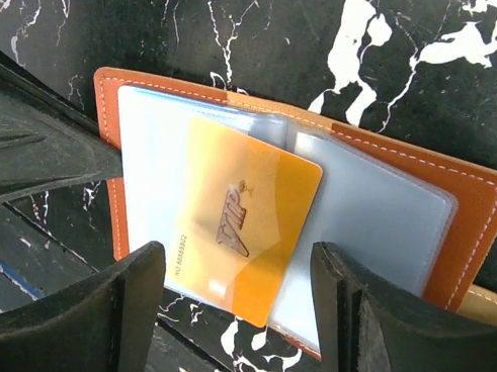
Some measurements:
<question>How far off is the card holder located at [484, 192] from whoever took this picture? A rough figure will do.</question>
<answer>approx. 11 cm</answer>
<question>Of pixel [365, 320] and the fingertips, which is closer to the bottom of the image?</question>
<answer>pixel [365, 320]</answer>
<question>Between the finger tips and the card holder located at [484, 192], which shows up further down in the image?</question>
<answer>the finger tips</answer>
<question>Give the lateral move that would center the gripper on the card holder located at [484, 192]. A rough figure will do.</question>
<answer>right: 7 cm</answer>
